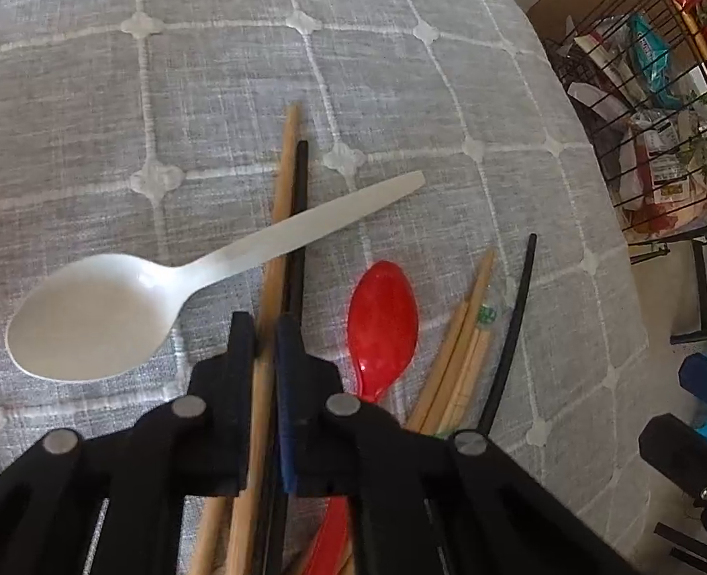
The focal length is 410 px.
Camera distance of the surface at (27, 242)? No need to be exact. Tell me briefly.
I'd estimate 10 centimetres.
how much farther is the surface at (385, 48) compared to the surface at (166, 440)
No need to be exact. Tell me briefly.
Looks like 11 centimetres.
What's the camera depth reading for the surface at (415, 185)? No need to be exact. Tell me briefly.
The camera is 17 centimetres from the surface at (415, 185).
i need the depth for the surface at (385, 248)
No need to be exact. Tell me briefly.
It's 16 centimetres away.
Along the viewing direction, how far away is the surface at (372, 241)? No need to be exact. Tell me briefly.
Looks like 15 centimetres.
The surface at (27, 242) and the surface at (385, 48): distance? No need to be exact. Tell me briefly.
roughly 17 centimetres
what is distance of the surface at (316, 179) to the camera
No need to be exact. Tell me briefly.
Roughly 15 centimetres from the viewpoint.
